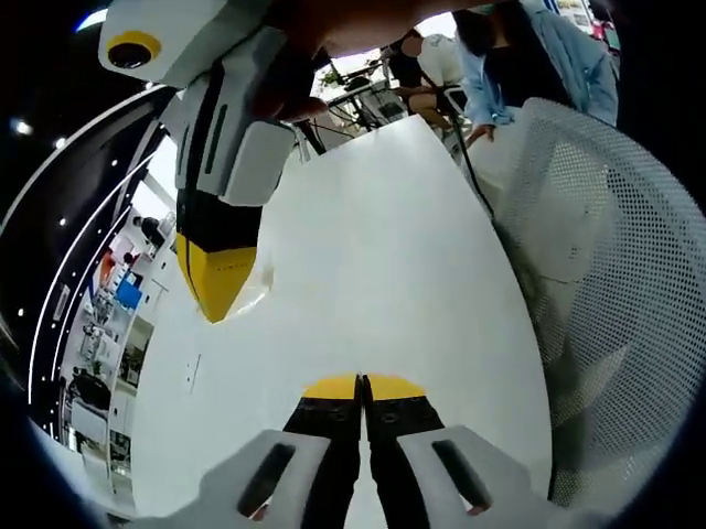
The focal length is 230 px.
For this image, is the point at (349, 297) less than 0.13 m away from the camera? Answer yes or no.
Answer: no
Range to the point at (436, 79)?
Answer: about 1.160 m
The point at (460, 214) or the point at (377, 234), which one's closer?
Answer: the point at (460, 214)
